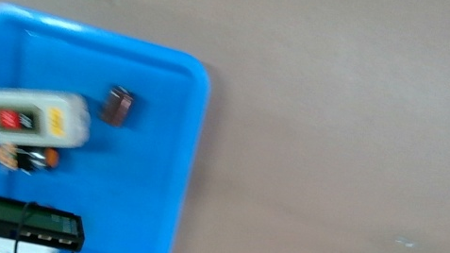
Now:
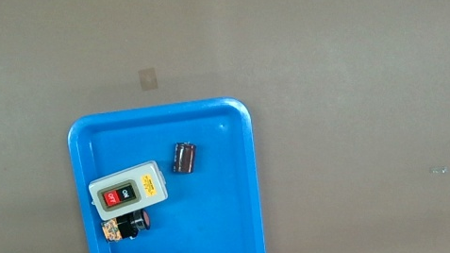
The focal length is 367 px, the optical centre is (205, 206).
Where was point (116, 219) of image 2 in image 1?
[14, 145]
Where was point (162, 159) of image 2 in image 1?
[94, 96]
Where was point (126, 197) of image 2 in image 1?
[27, 126]
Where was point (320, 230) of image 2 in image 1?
[243, 249]
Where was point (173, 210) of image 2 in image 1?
[88, 158]
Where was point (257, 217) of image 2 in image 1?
[173, 208]
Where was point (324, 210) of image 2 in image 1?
[256, 230]
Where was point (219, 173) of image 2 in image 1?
[154, 140]
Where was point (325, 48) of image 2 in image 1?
[338, 43]
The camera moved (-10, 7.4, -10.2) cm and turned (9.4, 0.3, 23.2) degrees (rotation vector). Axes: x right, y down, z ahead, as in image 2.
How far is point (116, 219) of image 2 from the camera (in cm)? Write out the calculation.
In image 1: (14, 145)
Lens distortion: small
Without the rotation = (14, 145) rotated by (-9.4, -0.3, -23.2) degrees = (14, 285)
Shift in x = 14 - 116 = -102 px
Pixels from centre = 14 - 205 = -191 px
Depth = (focal length * move right - pixels from centre * move ahead) / shift = (367 * (-10) - (-191) * (-10.2)) / (-102) = (-3670 - 1948.2) / (-102) = -5618.2 / (-102) = 55.1 cm
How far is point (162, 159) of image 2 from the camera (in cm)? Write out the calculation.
In image 1: (94, 96)
Lens distortion: small
Without the rotation = (94, 96) rotated by (-9.4, -0.3, -23.2) degrees = (73, 208)
Shift in x = 73 - 162 = -89 px
Pixels from centre = 73 - 205 = -132 px
Depth = (focal length * move right - pixels from centre * move ahead) / shift = (367 * (-10) - (-132) * (-10.2)) / (-89) = (-3670 - 1346.4) / (-89) = -5016.4 / (-89) = 56.4 cm
